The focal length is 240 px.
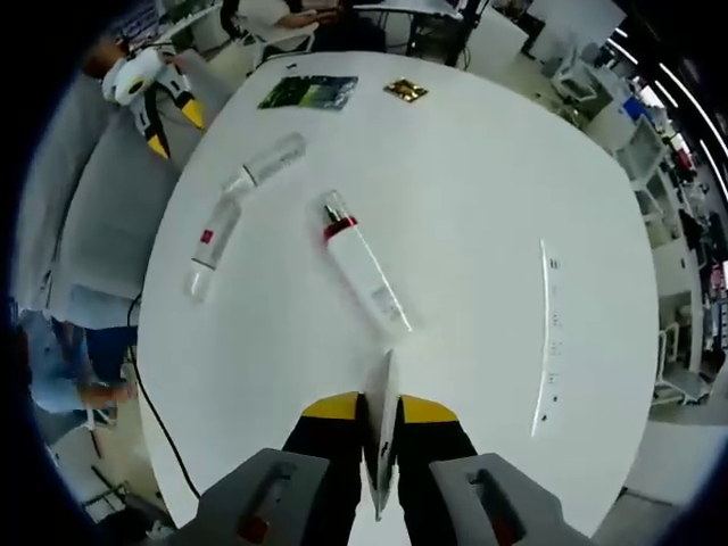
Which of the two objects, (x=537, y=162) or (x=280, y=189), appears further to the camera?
(x=537, y=162)

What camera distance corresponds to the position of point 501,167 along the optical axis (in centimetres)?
31.4

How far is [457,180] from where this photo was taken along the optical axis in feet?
0.971

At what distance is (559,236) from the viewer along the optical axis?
304 millimetres

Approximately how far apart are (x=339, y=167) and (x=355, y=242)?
12.6 centimetres

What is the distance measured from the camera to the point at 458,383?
9.64 inches

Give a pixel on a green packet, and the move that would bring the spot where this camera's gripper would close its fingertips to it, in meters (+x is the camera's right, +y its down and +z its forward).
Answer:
(305, 91), offset (-0.139, -0.391, 0.176)

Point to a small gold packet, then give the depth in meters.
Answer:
(405, 88), 0.330 meters

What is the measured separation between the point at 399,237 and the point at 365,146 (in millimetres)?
144

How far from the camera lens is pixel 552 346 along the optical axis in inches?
10.53

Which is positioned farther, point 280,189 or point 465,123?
point 465,123

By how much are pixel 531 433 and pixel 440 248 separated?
0.959 feet

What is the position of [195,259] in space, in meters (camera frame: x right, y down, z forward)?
(-0.204, -0.028, 0.209)

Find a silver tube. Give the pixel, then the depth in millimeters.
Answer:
[269, 159], 242 millimeters

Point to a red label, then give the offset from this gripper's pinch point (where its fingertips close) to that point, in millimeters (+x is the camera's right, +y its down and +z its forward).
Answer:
(208,238), offset (-200, -107, 87)

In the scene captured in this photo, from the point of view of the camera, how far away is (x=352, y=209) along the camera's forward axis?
270 mm

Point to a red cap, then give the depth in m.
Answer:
(341, 228), 0.225 m

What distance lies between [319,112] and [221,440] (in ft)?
1.578

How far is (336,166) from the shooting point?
27.9 cm

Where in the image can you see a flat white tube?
(382, 381)

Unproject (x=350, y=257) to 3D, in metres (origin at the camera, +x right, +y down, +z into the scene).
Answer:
(-0.026, -0.026, 0.226)

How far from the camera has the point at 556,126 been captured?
38.6 cm
